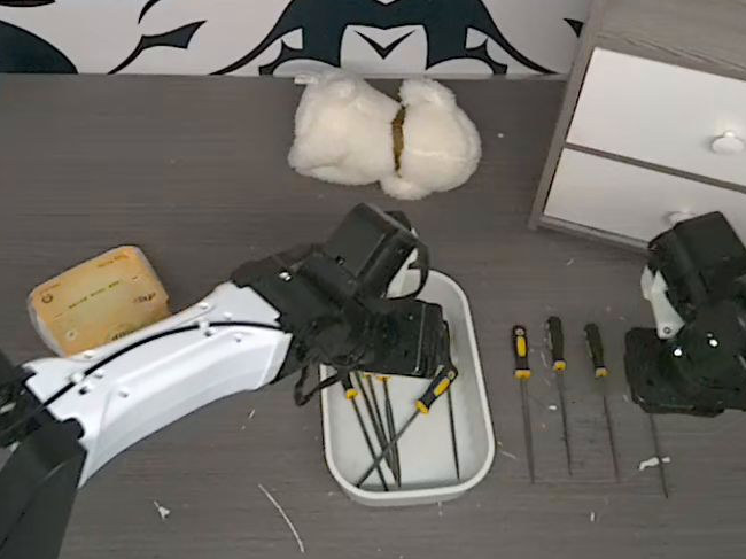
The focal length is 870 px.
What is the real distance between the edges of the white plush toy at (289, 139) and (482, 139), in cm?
23.3
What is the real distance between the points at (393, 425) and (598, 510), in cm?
21.7
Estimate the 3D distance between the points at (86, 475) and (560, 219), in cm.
73.0
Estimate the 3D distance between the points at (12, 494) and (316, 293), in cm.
24.2
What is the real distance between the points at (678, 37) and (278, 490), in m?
0.589
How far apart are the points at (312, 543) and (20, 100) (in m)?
0.731
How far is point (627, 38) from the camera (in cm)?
82.4
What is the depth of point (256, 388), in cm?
60.0
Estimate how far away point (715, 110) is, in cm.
80.9
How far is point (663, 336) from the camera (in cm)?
75.2
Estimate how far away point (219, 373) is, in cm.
54.7
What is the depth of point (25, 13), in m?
1.172
